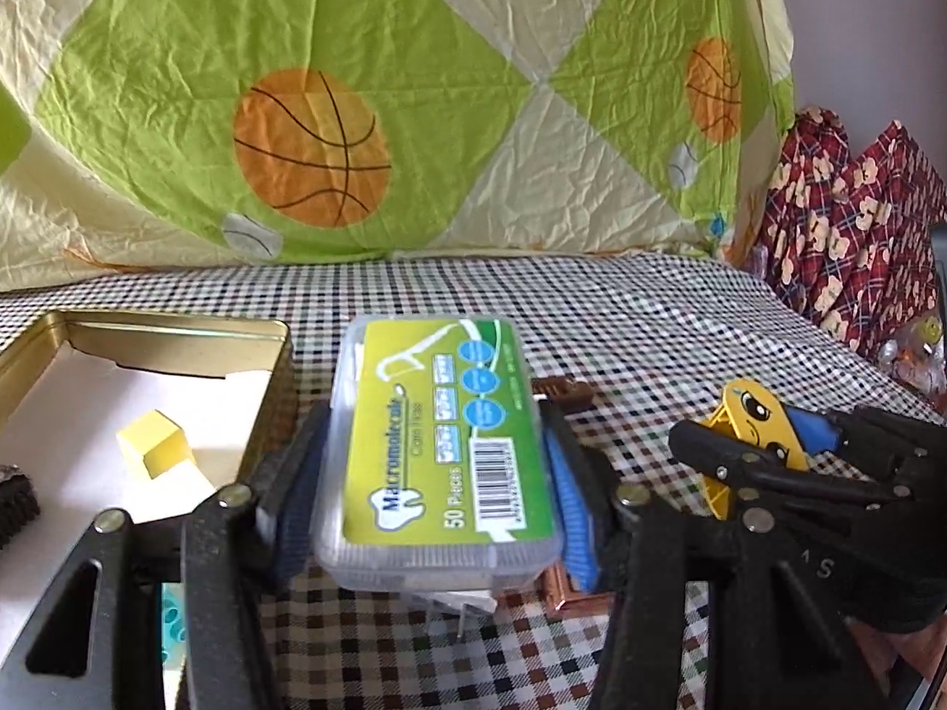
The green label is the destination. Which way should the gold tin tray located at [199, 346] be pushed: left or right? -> right
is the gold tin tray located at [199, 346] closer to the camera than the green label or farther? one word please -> farther
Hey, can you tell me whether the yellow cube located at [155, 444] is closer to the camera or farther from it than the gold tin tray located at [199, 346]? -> closer
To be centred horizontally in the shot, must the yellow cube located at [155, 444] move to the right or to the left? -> right
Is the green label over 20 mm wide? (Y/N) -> Y
